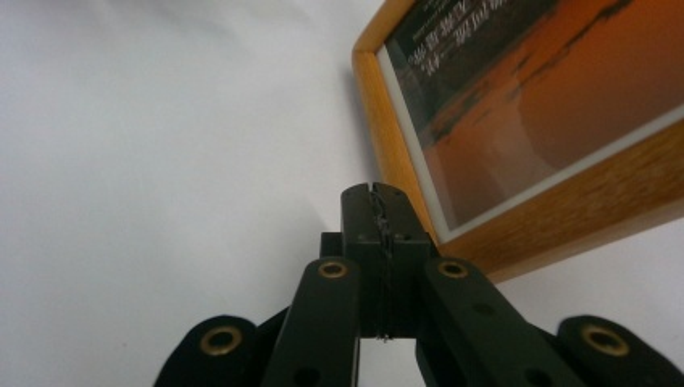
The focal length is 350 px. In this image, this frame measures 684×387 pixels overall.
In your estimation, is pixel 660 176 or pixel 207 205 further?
pixel 207 205

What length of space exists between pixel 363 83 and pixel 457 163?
5.9cm

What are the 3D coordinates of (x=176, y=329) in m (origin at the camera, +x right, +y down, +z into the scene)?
(-0.052, 0.043, 0.110)

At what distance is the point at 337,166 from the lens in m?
0.149

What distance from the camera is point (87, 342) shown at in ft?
0.347

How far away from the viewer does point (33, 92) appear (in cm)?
14.8

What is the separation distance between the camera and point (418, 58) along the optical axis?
0.442 feet

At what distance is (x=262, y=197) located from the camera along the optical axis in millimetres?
138

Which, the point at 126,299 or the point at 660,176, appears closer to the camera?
the point at 660,176

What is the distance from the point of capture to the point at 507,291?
0.128 metres

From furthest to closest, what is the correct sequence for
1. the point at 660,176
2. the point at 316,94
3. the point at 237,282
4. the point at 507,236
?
the point at 316,94 > the point at 237,282 > the point at 507,236 > the point at 660,176

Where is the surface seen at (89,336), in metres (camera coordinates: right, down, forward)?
(-0.077, 0.044, 0.107)

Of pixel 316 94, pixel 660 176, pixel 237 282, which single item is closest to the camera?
pixel 660 176

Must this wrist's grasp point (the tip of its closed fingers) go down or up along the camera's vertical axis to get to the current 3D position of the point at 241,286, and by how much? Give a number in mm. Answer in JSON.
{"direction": "down", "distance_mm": 23}

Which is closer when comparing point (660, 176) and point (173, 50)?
point (660, 176)

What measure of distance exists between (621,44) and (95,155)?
0.569 feet

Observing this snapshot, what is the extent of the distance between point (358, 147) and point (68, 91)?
128 millimetres

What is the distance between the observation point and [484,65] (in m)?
0.111

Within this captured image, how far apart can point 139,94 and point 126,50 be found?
0.030 m

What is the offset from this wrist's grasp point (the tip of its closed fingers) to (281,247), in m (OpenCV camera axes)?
(-0.031, 0.011, 0.016)

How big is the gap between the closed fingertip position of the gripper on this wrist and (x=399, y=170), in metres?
0.026

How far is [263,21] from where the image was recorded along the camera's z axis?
18.9 cm

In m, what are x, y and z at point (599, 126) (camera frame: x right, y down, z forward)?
(0.062, -0.016, 0.083)

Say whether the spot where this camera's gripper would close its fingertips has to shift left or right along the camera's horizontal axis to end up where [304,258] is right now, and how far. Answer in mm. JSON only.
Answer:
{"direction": "left", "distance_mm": 22}

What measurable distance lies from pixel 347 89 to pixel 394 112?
0.041 m

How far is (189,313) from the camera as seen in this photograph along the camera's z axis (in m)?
0.113
